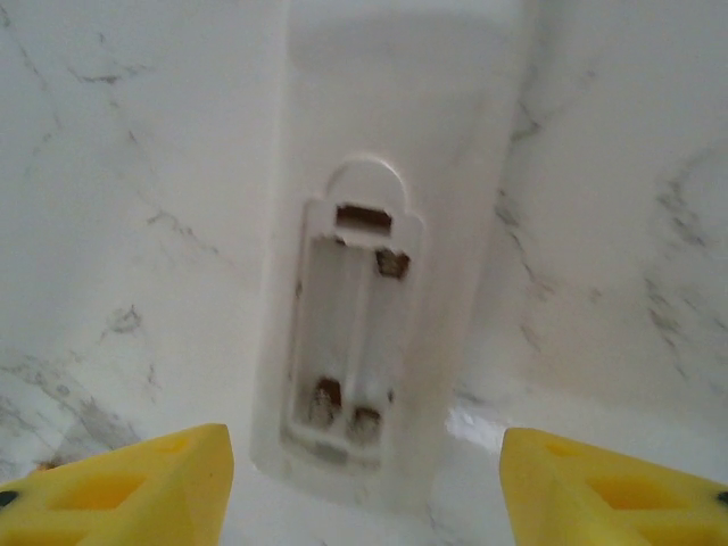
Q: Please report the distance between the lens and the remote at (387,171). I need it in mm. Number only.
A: 85
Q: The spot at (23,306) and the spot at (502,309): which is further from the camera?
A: spot at (23,306)
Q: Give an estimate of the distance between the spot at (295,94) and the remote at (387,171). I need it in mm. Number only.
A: 24
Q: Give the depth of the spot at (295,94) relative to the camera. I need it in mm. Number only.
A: 88
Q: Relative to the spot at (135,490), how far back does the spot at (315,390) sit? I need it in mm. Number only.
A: 41
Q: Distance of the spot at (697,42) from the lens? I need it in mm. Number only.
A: 83
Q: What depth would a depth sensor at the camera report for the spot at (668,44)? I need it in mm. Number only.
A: 84
